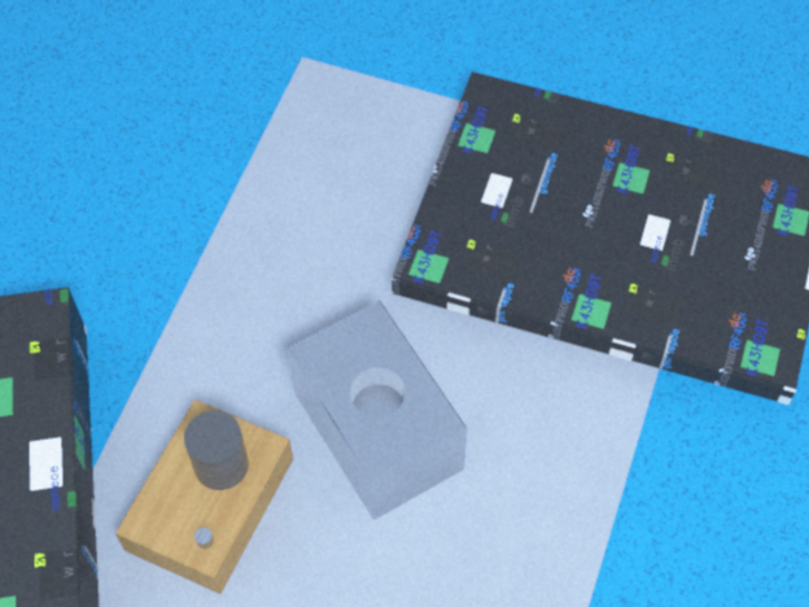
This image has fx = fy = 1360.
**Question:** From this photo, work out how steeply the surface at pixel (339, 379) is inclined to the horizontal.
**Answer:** 0 degrees

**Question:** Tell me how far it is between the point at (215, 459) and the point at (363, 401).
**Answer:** 7 centimeters

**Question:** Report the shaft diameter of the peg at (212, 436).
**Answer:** 2 centimeters

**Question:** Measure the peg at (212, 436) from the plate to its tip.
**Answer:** 3 centimeters

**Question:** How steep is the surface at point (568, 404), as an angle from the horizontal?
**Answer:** 0 degrees

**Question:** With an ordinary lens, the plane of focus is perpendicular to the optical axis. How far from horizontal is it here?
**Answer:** 30 degrees

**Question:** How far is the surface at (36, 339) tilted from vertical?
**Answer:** 90 degrees

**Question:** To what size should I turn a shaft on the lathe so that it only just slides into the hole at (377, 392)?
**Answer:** 2 centimeters

